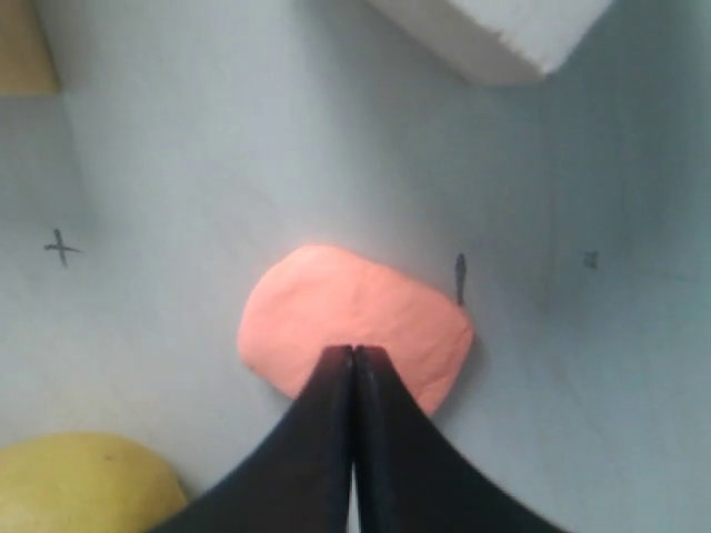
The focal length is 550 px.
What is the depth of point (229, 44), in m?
0.127
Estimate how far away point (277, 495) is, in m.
0.065
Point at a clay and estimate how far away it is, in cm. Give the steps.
Position in the image: (327, 297)
Opposite edges: (250, 297), (455, 376)
Apparent size = sqrt((455 - 250)^2 + (376 - 297)^2) = 220 px
Physical size ≈ 5.4 cm
Depth = focal length * physical size / apparent size = 550 * 5.4 / 220 = 13.5 cm
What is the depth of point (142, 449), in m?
0.146
